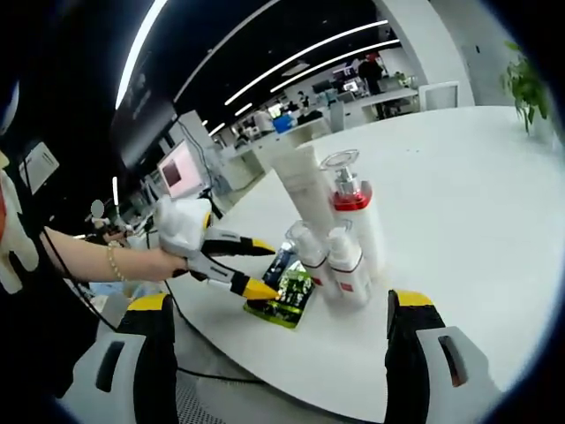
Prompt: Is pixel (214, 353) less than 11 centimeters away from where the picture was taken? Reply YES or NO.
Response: NO

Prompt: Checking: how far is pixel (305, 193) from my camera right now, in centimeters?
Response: Its depth is about 20.1 centimeters.

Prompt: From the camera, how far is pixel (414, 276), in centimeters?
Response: That's 18.6 centimeters.

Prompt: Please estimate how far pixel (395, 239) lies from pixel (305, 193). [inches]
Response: I get 6.8 inches.

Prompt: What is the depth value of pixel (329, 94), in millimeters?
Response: Looks like 4308 millimeters.

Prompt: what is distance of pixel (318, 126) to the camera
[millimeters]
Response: 2732 millimeters.

